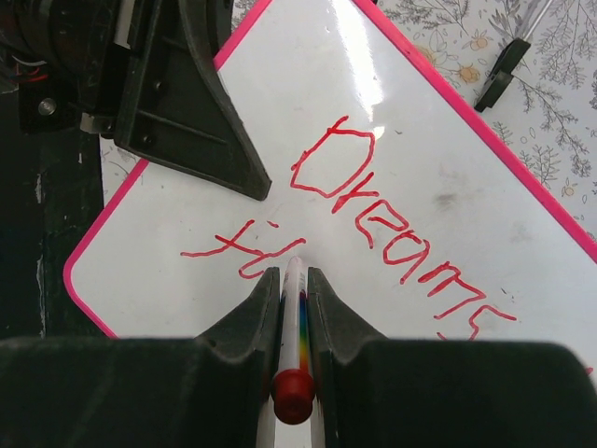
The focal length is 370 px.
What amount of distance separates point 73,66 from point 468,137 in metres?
0.213

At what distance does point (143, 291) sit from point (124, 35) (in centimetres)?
15.7

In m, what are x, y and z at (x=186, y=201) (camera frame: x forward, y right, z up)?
(0.225, -0.069, 0.017)

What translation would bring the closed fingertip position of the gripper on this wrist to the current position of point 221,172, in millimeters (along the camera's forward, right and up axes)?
(55, -42, 50)

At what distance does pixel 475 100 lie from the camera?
0.356 m

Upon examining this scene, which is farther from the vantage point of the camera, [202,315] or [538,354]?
[202,315]

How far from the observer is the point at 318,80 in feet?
0.616

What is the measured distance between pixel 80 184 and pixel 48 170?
4.0 cm

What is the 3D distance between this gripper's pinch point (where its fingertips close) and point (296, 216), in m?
0.067

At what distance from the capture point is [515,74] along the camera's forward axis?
1.172 feet

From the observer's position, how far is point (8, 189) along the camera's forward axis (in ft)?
1.244

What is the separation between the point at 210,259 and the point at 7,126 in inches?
13.08

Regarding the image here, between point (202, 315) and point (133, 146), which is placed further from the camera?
point (202, 315)

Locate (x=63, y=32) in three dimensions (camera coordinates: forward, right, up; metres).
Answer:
(0.190, -0.123, 0.103)

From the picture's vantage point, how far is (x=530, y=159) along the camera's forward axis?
0.341 m

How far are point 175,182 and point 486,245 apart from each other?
0.180 meters

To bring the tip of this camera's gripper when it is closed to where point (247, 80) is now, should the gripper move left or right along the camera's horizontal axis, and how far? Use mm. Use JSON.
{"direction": "left", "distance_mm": 26}

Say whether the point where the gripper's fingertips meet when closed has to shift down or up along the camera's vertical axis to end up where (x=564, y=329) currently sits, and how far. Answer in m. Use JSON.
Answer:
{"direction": "down", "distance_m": 0.034}

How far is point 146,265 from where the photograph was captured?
24.4 centimetres

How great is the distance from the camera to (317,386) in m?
0.081

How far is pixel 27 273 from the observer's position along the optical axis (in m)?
0.361

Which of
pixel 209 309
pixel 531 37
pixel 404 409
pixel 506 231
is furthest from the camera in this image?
pixel 531 37

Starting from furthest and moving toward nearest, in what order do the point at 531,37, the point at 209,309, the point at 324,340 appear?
the point at 531,37, the point at 209,309, the point at 324,340

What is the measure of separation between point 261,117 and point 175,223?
87 mm

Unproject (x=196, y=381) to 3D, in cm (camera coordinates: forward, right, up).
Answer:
(3.8, -1.1, -1.6)

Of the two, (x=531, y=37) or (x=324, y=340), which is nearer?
(x=324, y=340)

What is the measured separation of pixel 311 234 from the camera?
212 millimetres
